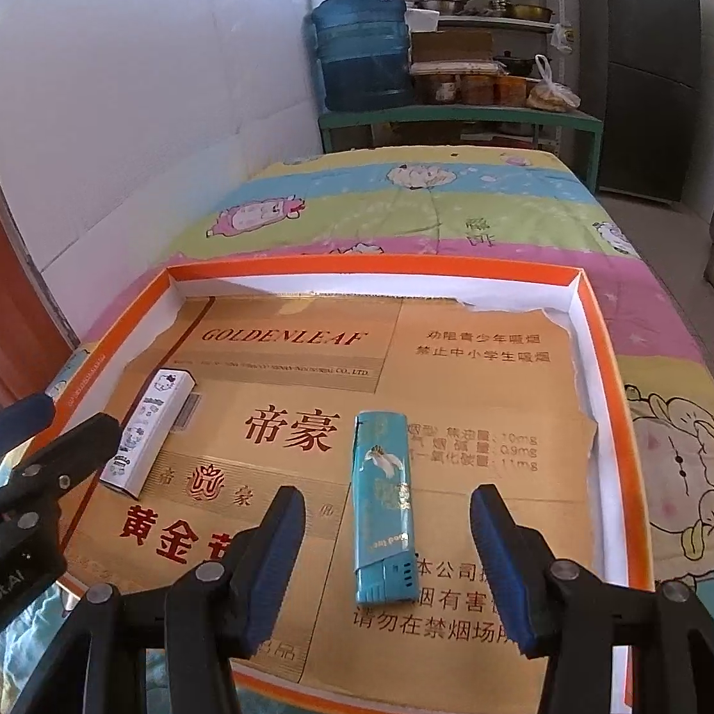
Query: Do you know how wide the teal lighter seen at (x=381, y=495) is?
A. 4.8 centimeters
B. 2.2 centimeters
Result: B
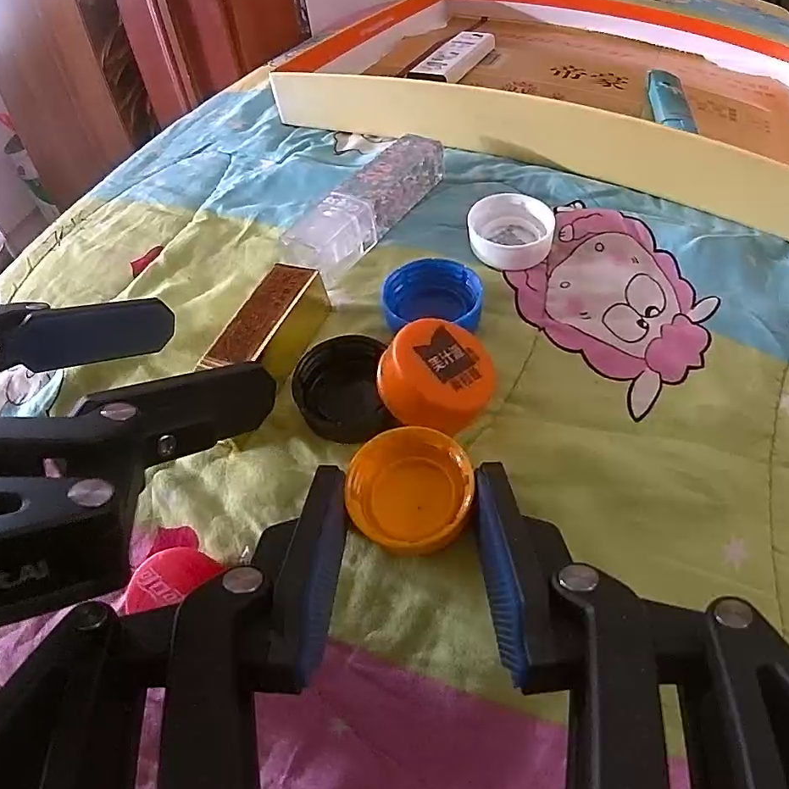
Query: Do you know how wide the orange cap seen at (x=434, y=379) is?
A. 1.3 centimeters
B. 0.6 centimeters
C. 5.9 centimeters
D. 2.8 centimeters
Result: D
